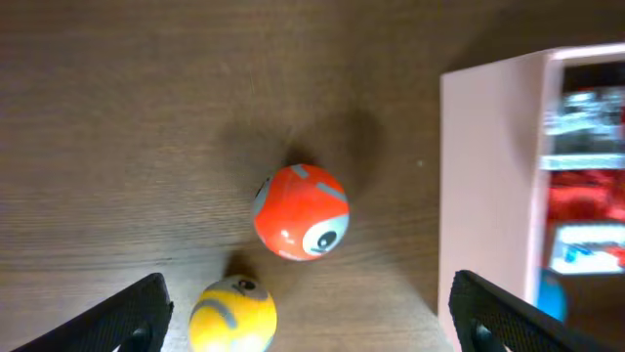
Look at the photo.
Prompt: Sorting the orange ball located at (300, 210) and the yellow ball located at (232, 322) by pixel row counted from the top, largest first, which ends up first in the list: the yellow ball located at (232, 322) or the orange ball located at (300, 210)?
Response: The yellow ball.

Prompt: Measuring the gap starting at the yellow ball located at (232, 322) and ending at the gripper, which direction would the ruler point, from the camera's view, right or left?
Response: Right.

Prompt: From the camera's perspective, if the gripper moves sideways to knock the yellow ball located at (232, 322) aside, is the gripper side closest to the yellow ball located at (232, 322) its left or right?
Response: Left.

